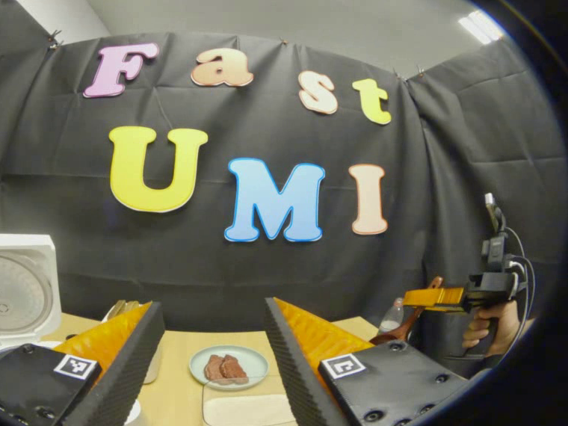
If you measured straight from the surface at (107,354) to the surface at (287,128) with a ruler, what would you get, in centimetres? A rough figure will do. Tell me briefly.
Roughly 86 cm.
Would the surface at (287,128) be more than 180 cm from the camera in this shot?
No
What's nearer the camera in this picture, the surface at (157,226) or the surface at (377,216)? Answer in a sentence.
That would be the surface at (157,226).
Let me know the depth of the surface at (272,127). Answer in centimetres. A rough figure will do. Answer in a sentence.
It's roughly 79 cm from the lens.
For this image, determine the depth of the surface at (53,239). Answer in centimetres. A rough figure will do. Tell me briefly.
Maybe 55 cm.
depth of the surface at (107,354)
Answer in centimetres. A rough figure will do. Tell me briefly.
Somewhere near 7 cm.
what is distance of the surface at (255,353) to the camera
Answer in centimetres. A rough figure will do. Tell me briefly.
About 60 cm.
If you measured straight from the surface at (255,353) to the surface at (53,239) with a ruler, what would you get, in centimetres? A rough figure will do. Answer in a sentence.
I'd say 82 cm.
